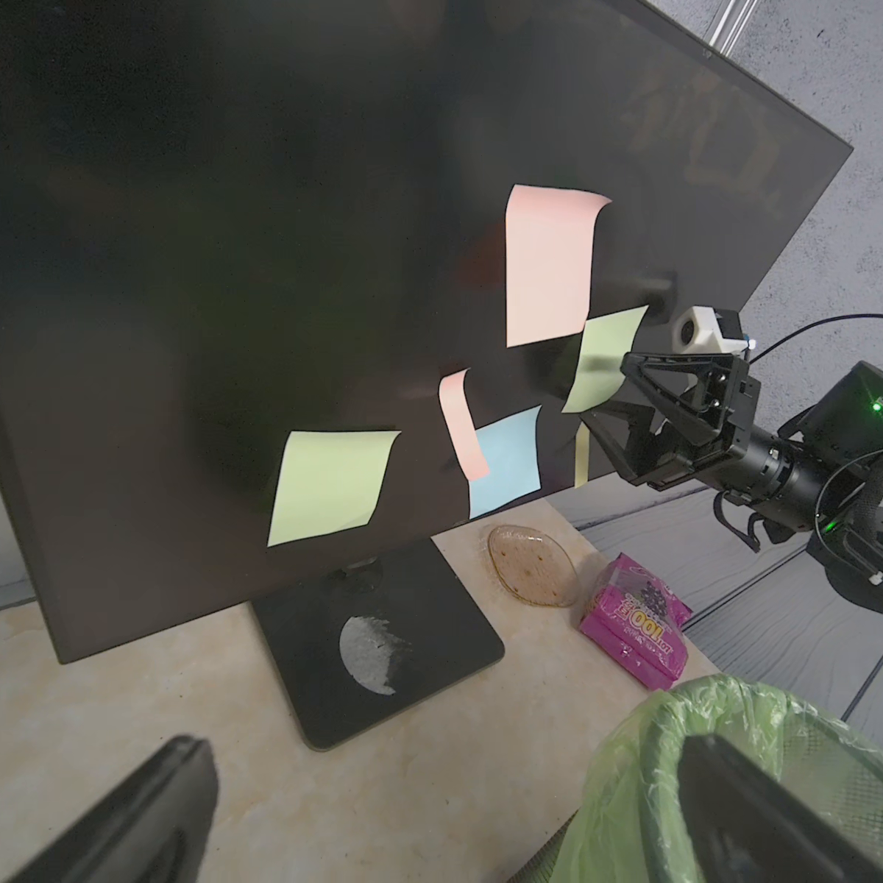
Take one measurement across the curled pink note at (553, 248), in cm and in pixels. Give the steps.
Physical size ≈ 9.2 cm
Opposite edges: (544, 338), (559, 189)
Size in the image = √((559 - 544)² + (338 - 189)²) = 150 px
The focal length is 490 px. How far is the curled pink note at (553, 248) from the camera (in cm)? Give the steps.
Depth = focal length × physical size / size in the image = 490 × 9.2 / 150 = 30.1 cm
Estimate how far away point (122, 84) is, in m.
0.146
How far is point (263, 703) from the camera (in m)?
0.445
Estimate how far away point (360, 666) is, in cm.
49.2
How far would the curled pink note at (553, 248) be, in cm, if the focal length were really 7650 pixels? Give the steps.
Depth = focal length × physical size / size in the image = 7650 × 9.2 / 150 = 469.2 cm
